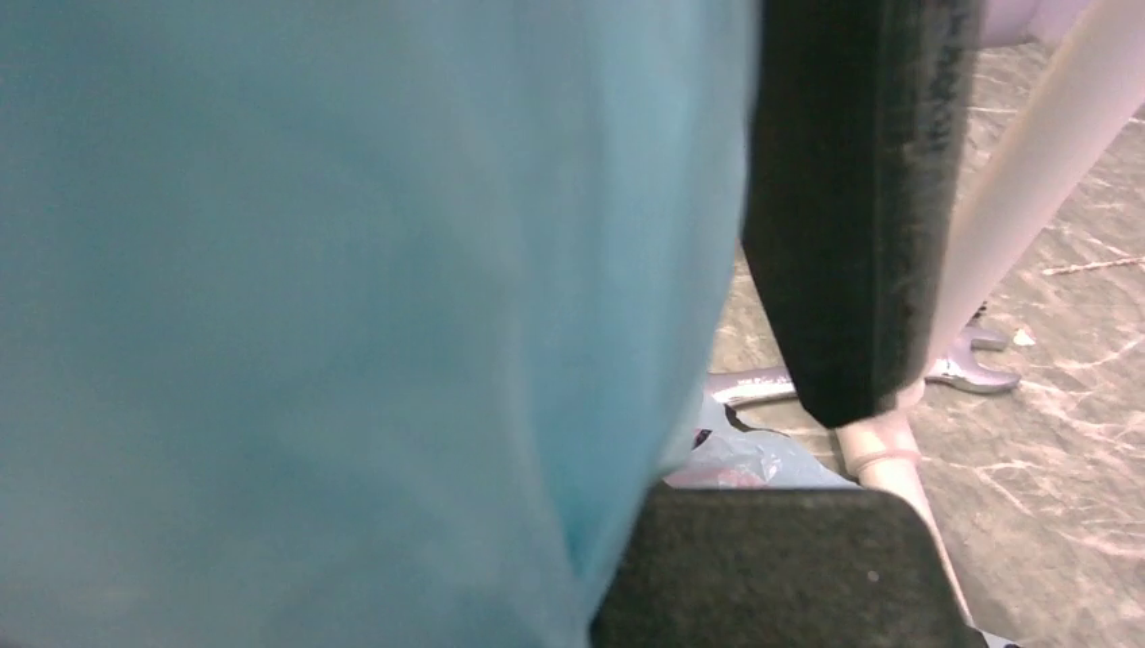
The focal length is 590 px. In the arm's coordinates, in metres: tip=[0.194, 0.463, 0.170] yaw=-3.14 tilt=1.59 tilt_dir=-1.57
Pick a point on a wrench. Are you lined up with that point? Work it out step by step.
Wrench: pixel (756, 385)
Where the gripper would land if lowered vertically: (583, 588)
Error right in the picture ≈ 0.096 m
Error up in the picture ≈ 0.107 m
Picture right, in the arm's axes = (cos(yaw), sin(yaw)) = (cos(-3.14), sin(-3.14)) = (-1.000, -0.002)
Picture up, in the arm's axes = (-sin(yaw), cos(yaw)) = (0.002, -1.000)
Move = error right × picture right + error up × picture up = 0.096 × (-1.000, -0.002) + 0.107 × (0.002, -1.000) = (-0.096, -0.107) m
Goal = tip + move = (0.194, 0.463) + (-0.096, -0.107) = (0.098, 0.356) m
Length of the move = √((-0.096)² + (-0.107)²) = 0.144 m
Lined up (within 0.02 m)? 0.144 ≥ 0.02, so no
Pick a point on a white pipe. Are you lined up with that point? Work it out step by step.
White pipe: pixel (1087, 100)
Where the gripper would land if lowered vertically: (583, 588)
Error right in the picture ≈ 0.143 m
Error up in the picture ≈ 0.066 m
Picture right, in the arm's axes = (cos(yaw), sin(yaw)) = (cos(-3.14), sin(-3.14)) = (-1.000, -0.002)
Picture up, in the arm's axes = (-sin(yaw), cos(yaw)) = (0.002, -1.000)
Move = error right × picture right + error up × picture up = 0.143 × (-1.000, -0.002) + 0.066 × (0.002, -1.000) = (-0.143, -0.066) m
Goal = tip + move = (0.194, 0.463) + (-0.143, -0.066) = (0.051, 0.397) m
Length of the move = √((-0.143)² + (-0.066)²) = 0.157 m
Lined up (within 0.02 m)? 0.157 ≥ 0.02, so no
